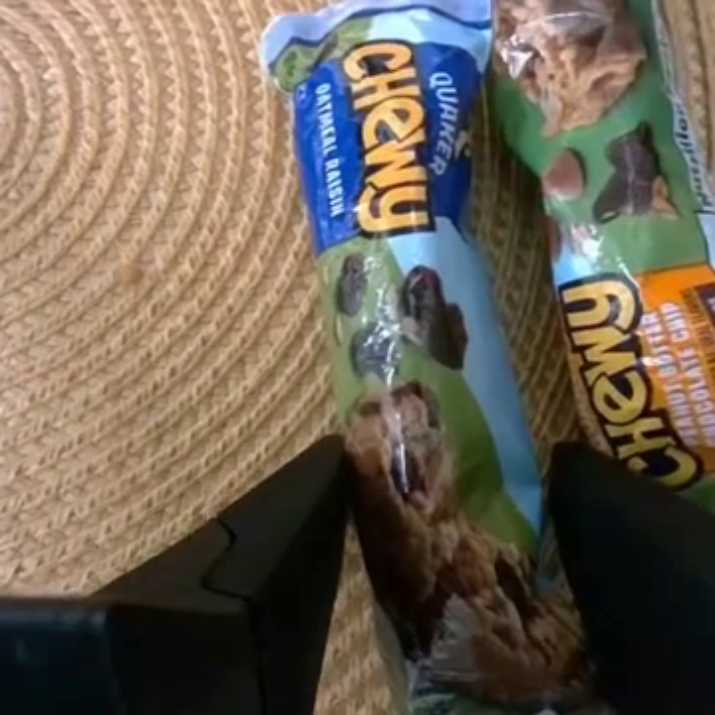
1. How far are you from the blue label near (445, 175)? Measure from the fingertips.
49mm
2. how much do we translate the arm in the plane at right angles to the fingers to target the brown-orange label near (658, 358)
right: 27mm and up: 24mm
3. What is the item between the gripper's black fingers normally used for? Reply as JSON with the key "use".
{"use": "eating as a snack"}
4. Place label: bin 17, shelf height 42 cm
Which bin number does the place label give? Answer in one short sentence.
The label gives bin 17.
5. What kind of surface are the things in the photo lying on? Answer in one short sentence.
They are lying on a tan woven surface with a curved, ringed pattern.
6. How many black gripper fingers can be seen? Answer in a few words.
Two gripper fingers.
